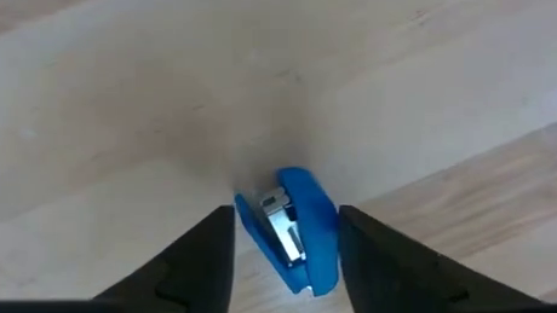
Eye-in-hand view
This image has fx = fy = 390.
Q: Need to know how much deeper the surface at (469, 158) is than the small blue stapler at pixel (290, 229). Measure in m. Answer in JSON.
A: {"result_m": 0.025}
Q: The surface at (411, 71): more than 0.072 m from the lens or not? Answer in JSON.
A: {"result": true}
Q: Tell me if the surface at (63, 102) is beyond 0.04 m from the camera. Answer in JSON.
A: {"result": true}
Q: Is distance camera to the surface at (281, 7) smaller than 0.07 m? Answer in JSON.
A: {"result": false}
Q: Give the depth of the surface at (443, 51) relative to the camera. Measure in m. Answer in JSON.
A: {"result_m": 0.116}
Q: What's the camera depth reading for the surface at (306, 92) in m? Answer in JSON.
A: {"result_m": 0.111}
